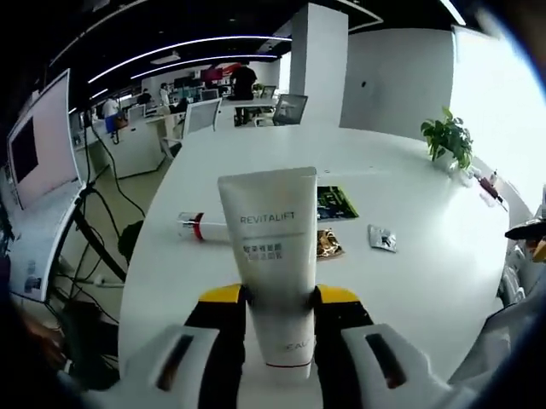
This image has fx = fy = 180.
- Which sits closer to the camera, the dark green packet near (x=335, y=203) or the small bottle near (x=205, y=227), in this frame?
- the small bottle
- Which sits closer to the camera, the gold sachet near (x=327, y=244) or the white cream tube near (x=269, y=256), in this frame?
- the white cream tube
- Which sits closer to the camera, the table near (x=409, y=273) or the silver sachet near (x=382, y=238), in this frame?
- the table
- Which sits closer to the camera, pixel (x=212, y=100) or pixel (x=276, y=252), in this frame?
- pixel (x=276, y=252)
